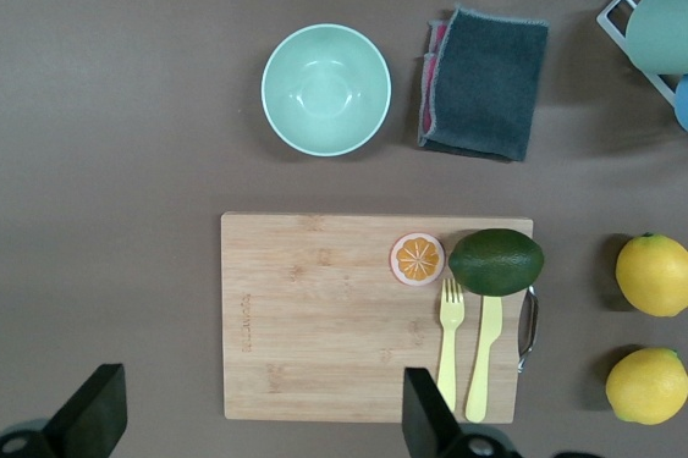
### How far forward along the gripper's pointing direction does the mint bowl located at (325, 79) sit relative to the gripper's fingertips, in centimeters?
32.9 centimeters.

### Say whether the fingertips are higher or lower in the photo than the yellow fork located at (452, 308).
Lower.

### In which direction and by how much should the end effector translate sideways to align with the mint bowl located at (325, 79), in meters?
Right 0.040 meters.

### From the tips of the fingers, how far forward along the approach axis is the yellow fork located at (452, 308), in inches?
13.0 inches.

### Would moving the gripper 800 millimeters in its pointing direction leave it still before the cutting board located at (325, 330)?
No.

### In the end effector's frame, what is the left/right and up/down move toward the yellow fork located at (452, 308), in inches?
Right 7.0 inches / down 3.4 inches.

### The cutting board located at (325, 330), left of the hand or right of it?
Right.

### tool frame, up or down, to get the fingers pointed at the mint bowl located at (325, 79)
Up.

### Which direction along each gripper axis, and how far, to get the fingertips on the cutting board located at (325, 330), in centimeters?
Right 4.2 centimeters / down 11.6 centimeters / forward 34.3 centimeters.

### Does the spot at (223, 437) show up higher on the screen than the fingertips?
No.

